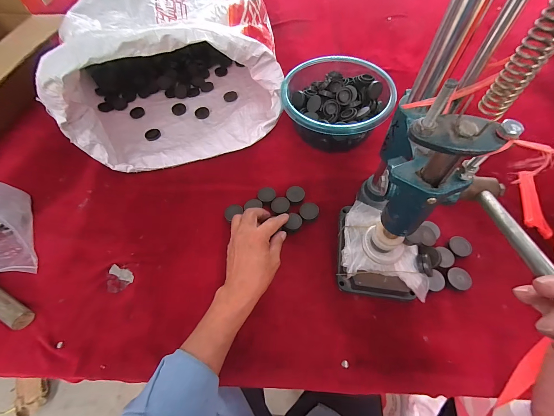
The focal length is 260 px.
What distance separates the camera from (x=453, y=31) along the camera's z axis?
226mm

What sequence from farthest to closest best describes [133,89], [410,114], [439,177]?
[133,89] → [410,114] → [439,177]

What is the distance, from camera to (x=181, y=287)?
406 mm

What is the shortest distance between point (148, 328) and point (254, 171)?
0.317m

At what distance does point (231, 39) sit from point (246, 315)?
43.6cm

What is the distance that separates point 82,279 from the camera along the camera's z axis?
43.7 cm

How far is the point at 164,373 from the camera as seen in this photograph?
0.305 m

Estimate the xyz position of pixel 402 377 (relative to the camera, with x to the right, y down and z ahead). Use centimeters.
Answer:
(16.5, 22.3, 34.4)

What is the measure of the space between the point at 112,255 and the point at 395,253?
45.9 centimetres

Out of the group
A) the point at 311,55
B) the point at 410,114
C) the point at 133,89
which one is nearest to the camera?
the point at 410,114

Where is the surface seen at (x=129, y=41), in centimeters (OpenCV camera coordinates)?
(-21.2, -23.9, 37.5)

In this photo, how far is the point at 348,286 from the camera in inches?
15.43

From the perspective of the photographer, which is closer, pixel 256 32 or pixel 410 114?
pixel 410 114

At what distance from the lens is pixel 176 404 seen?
0.288 meters

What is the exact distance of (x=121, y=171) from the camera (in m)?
0.517

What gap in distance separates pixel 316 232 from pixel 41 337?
0.448 meters

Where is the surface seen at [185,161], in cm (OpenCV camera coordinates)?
(-18.5, -9.4, 53.2)

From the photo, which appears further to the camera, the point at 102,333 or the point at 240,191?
the point at 240,191

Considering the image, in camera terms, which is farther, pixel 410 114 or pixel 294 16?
pixel 294 16

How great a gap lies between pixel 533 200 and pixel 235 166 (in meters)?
0.531

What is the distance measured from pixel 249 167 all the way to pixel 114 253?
0.932 ft

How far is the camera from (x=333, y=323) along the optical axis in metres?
0.374

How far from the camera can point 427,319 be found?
1.222ft
